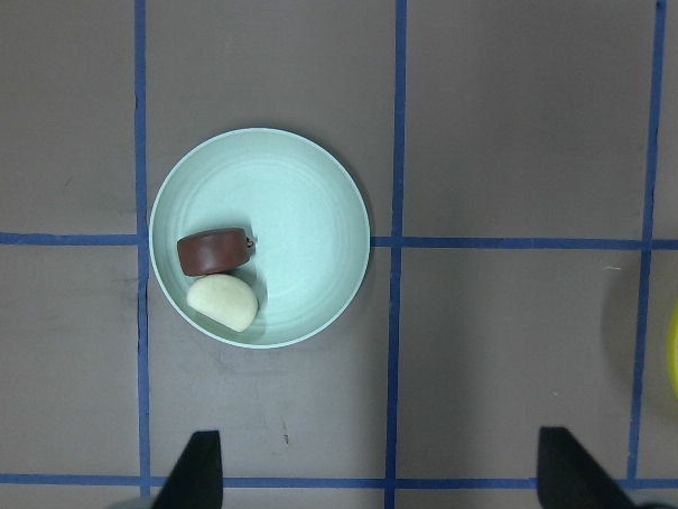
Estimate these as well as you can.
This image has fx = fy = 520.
1. distance from camera to point (623, 40)? In millimetres, please.
~489 mm.
2. distance from camera to point (42, 242)? In millimetres, please.
~496 mm.
3. distance from camera to point (379, 394)? In millimetres, please.
~511 mm.
4. distance from camera to point (61, 342)? In millimetres, please.
~503 mm.
5. distance from camera to point (206, 183)? In millimetres, please.
~489 mm.
6. distance from camera to point (436, 481)? In millimetres, please.
~518 mm.
7. Please report the distance between the lens and point (513, 494). In millimetres, please.
~519 mm.
